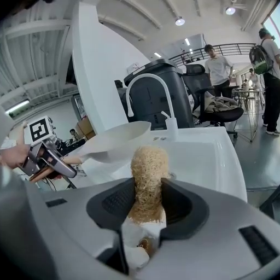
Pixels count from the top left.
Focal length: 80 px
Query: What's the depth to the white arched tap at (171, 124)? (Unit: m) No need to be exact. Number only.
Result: 0.38
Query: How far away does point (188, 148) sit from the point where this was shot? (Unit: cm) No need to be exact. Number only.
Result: 31
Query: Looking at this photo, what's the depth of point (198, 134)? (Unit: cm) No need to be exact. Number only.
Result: 35
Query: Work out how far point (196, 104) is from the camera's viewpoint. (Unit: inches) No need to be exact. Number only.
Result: 35
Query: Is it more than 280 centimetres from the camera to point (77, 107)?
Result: No.
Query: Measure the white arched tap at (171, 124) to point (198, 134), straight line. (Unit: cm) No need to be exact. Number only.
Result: 15
